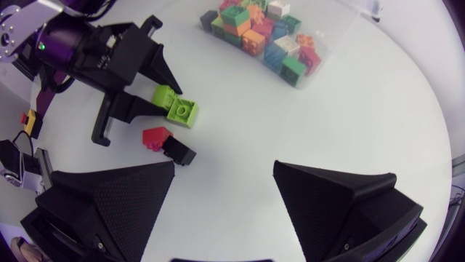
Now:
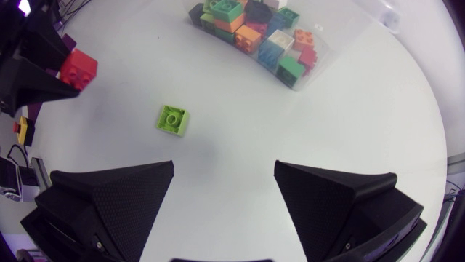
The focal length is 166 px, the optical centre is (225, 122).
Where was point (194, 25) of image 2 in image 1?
[205, 30]
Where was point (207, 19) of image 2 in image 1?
[217, 24]
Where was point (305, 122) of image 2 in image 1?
[308, 118]
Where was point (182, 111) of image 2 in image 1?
[192, 103]
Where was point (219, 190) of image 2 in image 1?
[224, 180]
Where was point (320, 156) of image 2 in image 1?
[324, 150]
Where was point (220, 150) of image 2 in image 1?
[227, 141]
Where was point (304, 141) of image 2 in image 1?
[308, 135]
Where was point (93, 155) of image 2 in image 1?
[101, 146]
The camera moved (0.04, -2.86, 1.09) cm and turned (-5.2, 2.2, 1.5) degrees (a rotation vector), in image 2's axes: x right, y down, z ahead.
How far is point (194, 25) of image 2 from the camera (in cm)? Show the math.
Match in image 1: (205, 30)
Lens distortion: too large to triangulate
Estimated depth ≈ 25.9 cm
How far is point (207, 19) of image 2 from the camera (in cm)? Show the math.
Match in image 1: (217, 24)
Lens distortion: too large to triangulate
Estimated depth ≈ 21.6 cm
